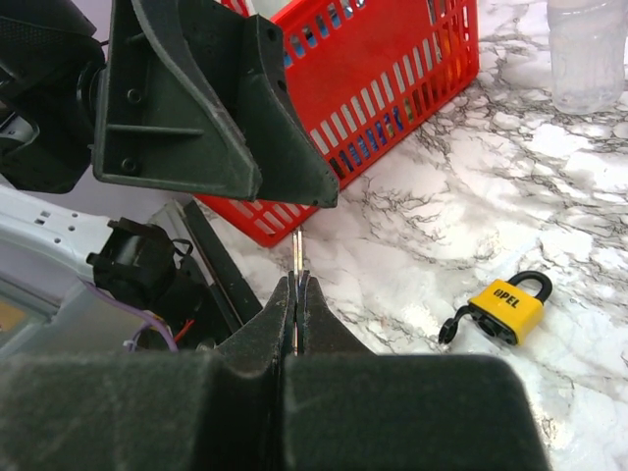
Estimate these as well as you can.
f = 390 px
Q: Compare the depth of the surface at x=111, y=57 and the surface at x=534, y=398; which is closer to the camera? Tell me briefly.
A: Looks like the surface at x=111, y=57.
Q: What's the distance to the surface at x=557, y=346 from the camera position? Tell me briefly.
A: It's about 0.29 m away.
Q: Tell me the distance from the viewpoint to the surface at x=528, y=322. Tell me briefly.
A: Depth: 0.29 m.
